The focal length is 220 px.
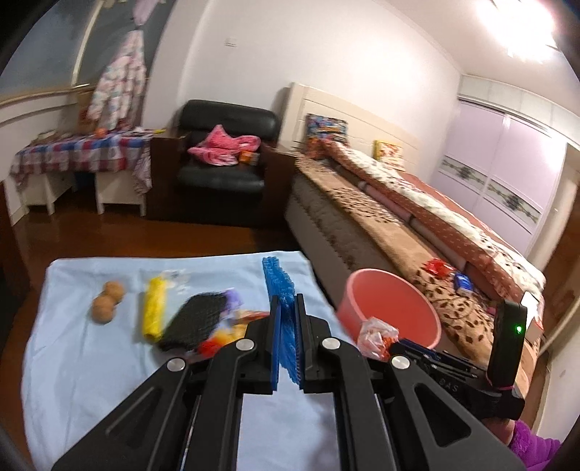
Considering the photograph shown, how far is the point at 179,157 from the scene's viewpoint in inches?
44.55

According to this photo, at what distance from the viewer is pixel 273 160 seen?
1289 mm

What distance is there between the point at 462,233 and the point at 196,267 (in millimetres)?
831

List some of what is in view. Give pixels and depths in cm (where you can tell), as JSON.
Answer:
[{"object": "long bed", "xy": [381, 217], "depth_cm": 87.5}, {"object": "checkered side table", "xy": [76, 152]}]

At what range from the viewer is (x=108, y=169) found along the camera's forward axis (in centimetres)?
98.6

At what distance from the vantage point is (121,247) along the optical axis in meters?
1.010

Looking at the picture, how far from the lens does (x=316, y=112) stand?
67.25 inches

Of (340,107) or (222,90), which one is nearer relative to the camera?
(222,90)

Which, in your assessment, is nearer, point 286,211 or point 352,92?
point 286,211

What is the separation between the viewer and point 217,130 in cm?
137.8

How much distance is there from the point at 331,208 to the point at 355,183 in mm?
360

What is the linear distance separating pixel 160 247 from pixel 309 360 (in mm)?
1276

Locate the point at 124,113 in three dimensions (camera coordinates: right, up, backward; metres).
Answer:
(-1.183, 0.957, -1.068)

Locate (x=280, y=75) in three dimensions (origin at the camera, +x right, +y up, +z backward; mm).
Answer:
(-68, 1497, -1542)

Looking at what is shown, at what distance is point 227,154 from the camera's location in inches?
55.14

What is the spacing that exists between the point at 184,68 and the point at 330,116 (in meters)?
1.349

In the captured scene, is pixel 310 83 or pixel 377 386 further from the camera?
pixel 310 83

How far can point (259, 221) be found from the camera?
1494 millimetres
